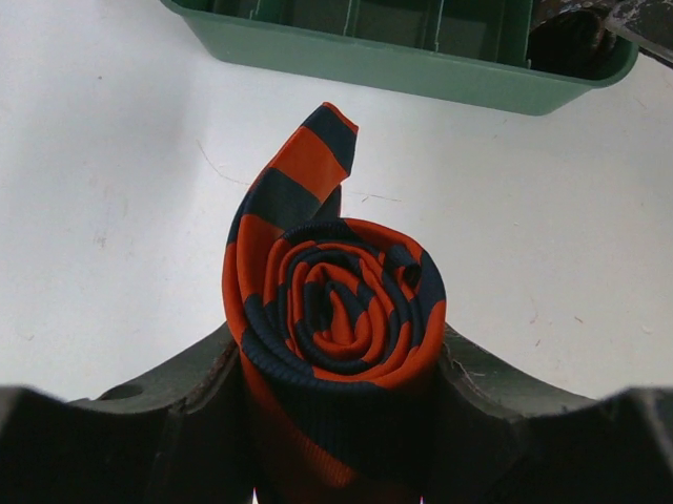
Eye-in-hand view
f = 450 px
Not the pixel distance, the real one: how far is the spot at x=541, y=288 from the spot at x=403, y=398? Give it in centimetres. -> 29.8 cm
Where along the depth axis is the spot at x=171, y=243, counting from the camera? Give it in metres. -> 0.354 m
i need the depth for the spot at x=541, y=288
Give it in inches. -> 13.9 in
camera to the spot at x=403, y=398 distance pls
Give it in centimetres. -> 9.5 cm
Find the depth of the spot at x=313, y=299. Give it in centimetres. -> 11.3 cm
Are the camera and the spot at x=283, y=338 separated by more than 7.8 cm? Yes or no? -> yes
